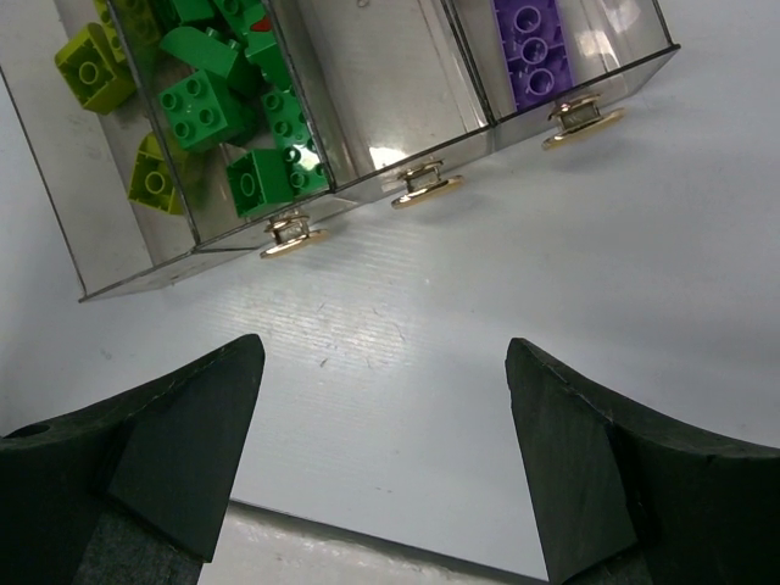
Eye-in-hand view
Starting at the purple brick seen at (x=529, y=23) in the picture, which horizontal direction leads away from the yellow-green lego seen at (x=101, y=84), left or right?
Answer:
right
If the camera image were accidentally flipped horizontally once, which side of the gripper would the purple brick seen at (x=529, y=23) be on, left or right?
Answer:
left
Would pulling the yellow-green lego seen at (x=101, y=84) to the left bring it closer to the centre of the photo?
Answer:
no
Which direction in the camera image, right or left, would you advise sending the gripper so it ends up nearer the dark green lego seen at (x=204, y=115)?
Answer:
left
